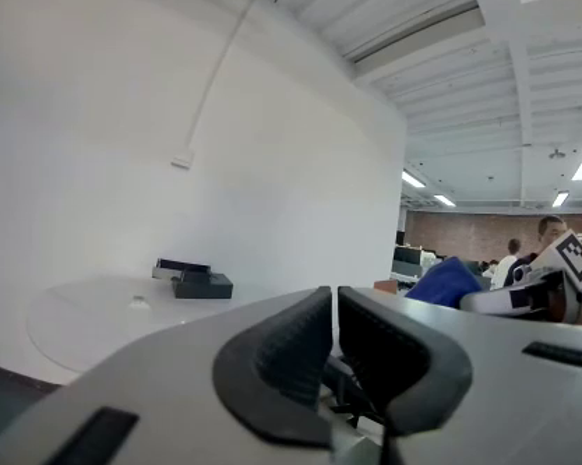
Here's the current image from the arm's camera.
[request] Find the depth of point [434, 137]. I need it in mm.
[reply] Looks like 2236 millimetres.
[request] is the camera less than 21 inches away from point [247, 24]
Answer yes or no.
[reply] No.
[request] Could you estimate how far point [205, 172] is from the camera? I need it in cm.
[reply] 100.7 centimetres, roughly.
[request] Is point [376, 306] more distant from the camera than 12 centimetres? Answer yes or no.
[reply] No.
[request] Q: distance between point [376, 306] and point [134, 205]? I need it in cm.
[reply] ~107.8 centimetres
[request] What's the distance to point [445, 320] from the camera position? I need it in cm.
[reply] I'd say 7.0 centimetres.
